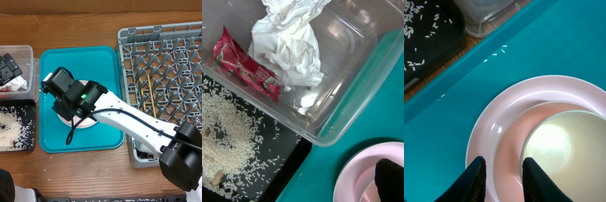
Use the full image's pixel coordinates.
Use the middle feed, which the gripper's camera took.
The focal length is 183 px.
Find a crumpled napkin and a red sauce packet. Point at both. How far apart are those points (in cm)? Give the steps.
Crumpled napkin: at (289, 48), depth ≈ 25.1 cm
Red sauce packet: at (247, 67), depth ≈ 25.5 cm
Offset in the image plane ≈ 6.4 cm
Depth offset = 25.5 − 25.1 = 0.4 cm
Distance = √(offset in the image plane² + depth offset²) = √(6.4² + 0.4²) = 6.4 cm
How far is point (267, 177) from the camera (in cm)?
30.4
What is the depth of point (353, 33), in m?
0.29
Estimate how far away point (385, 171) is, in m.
0.09
